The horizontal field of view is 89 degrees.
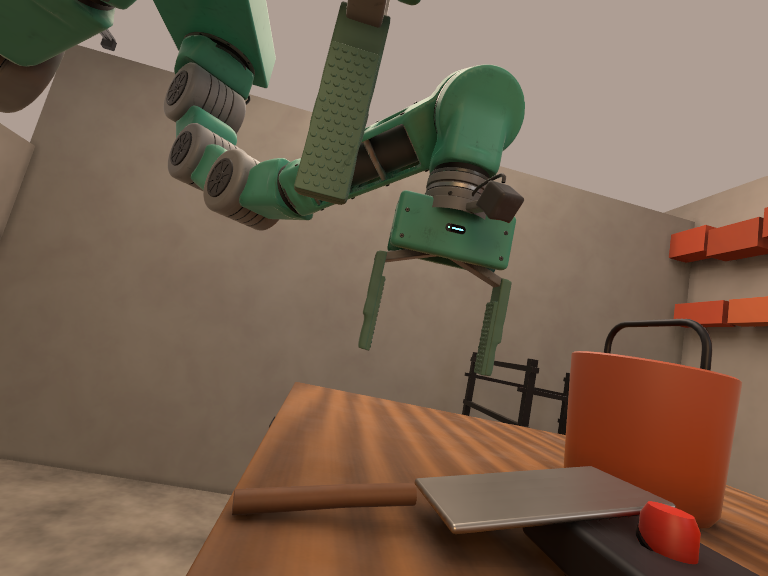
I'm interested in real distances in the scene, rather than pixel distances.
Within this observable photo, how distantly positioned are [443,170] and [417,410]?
1.612ft

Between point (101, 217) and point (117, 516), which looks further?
point (101, 217)

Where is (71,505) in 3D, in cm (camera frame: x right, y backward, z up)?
(-125.4, -157.4, -87.3)

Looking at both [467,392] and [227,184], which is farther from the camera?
[467,392]

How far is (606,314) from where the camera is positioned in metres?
2.402

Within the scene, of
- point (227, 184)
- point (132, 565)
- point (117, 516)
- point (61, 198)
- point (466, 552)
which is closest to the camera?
point (466, 552)

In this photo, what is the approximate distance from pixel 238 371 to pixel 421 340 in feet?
3.250

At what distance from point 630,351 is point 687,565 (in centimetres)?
260.5

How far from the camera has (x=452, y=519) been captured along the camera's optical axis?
20.7 centimetres

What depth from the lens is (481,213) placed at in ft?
1.174

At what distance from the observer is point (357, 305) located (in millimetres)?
2172

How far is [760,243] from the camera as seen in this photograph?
6.563 feet

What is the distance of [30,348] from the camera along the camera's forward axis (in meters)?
1.902

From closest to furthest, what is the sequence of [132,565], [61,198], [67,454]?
[132,565] < [67,454] < [61,198]

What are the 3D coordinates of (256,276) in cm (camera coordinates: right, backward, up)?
(-68.5, -210.6, 6.2)

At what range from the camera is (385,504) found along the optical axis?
0.733ft

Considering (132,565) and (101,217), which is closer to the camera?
(132,565)

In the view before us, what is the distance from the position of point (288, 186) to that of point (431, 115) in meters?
0.203

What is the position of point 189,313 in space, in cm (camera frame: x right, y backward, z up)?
(-100.8, -203.2, -13.2)

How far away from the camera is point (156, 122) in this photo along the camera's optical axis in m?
2.118

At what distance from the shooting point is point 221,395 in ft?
6.595

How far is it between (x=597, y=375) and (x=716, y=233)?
2.504 m

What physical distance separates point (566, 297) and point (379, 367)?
1.212 meters
